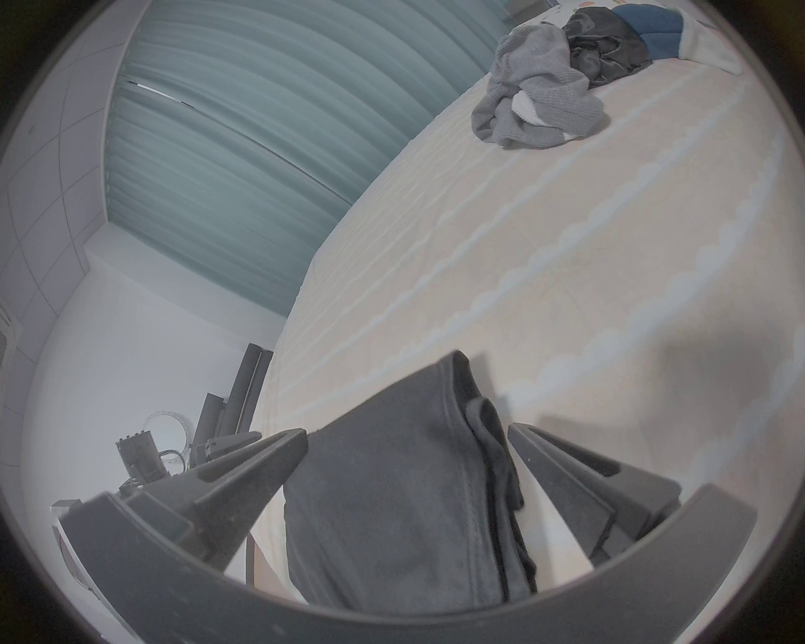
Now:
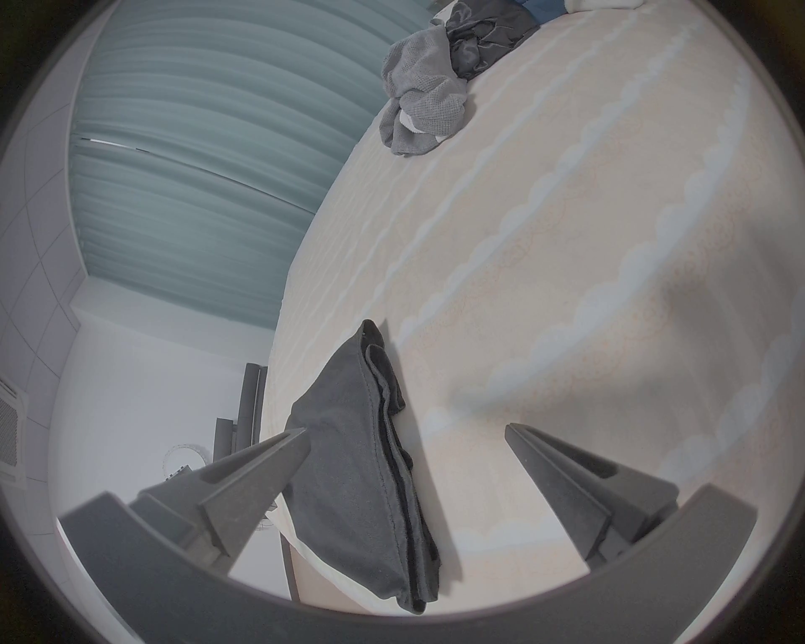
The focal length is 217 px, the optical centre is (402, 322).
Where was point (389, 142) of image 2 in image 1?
[483, 130]
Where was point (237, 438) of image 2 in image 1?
[225, 417]
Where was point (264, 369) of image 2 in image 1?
[268, 353]
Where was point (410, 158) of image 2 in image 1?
[518, 150]
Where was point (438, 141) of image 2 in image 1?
[565, 139]
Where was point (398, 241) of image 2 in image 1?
[520, 239]
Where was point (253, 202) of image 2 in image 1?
[291, 180]
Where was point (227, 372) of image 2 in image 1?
[227, 347]
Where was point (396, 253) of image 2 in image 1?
[518, 253]
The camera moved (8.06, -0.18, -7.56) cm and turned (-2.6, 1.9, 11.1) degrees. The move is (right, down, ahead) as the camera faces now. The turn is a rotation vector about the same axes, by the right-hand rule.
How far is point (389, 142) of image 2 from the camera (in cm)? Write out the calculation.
Match in image 1: (483, 130)
Lens distortion: too large to triangulate
Depth: about 32.8 cm
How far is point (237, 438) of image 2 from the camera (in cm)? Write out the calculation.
Match in image 1: (225, 417)
Lens distortion: too large to triangulate
Depth: about 162.7 cm
